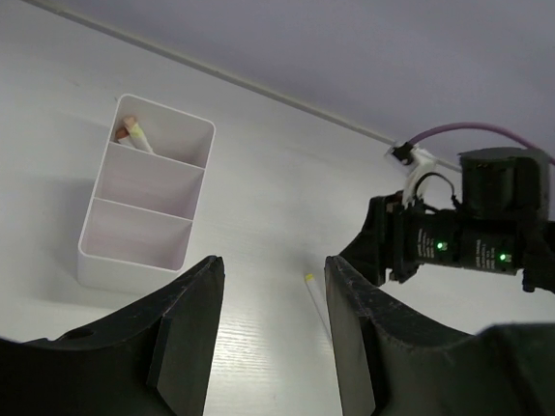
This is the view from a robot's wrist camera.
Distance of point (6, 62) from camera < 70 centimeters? Yes.
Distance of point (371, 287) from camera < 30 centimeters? Yes.
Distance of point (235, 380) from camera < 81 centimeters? Yes.
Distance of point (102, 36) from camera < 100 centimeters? Yes.
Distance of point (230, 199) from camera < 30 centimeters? No.
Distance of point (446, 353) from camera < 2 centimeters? No.
